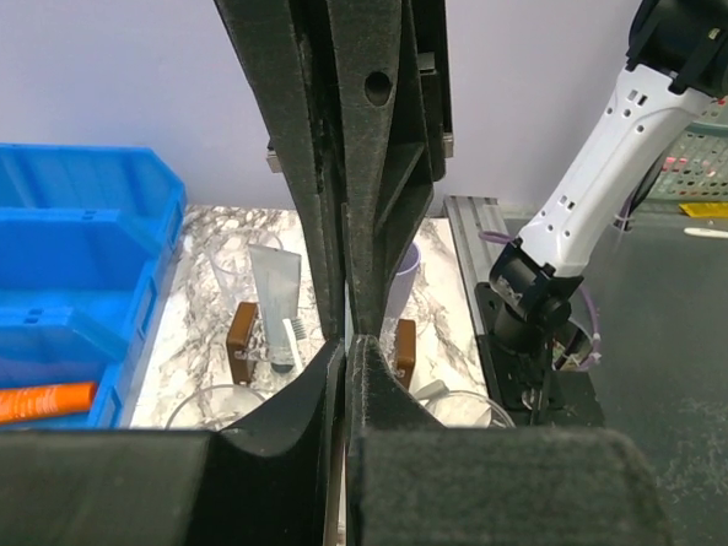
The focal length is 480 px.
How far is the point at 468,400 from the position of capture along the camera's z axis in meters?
0.532

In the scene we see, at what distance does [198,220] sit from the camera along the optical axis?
732mm

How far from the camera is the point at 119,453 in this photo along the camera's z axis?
0.033 metres

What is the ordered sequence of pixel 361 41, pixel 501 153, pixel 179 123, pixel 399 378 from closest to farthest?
pixel 361 41 → pixel 399 378 → pixel 179 123 → pixel 501 153

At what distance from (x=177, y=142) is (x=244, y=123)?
11.2 cm

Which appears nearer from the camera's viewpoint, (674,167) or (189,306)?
(189,306)

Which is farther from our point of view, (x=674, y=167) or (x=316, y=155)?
(x=674, y=167)

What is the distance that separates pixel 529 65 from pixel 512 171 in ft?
0.557

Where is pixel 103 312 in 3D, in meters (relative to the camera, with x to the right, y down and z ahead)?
(-0.315, 0.048, 0.584)

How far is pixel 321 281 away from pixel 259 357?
368 mm

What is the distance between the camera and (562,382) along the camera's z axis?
0.557 metres

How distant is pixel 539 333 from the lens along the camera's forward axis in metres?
0.533

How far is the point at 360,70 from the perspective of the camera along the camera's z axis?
5.31 inches

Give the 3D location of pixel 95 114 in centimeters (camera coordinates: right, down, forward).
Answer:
(-39.0, -23.0, 70.7)

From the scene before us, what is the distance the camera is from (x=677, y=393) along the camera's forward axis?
56.0 cm

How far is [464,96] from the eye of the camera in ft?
2.314

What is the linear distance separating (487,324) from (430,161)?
457 mm

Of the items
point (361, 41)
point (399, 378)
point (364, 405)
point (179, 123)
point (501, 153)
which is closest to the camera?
point (364, 405)

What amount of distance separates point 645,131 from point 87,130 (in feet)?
2.391

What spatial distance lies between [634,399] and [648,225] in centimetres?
38.9

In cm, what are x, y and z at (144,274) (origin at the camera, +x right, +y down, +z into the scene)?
(-25.6, 0.2, 56.3)

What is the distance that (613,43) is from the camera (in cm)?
65.6
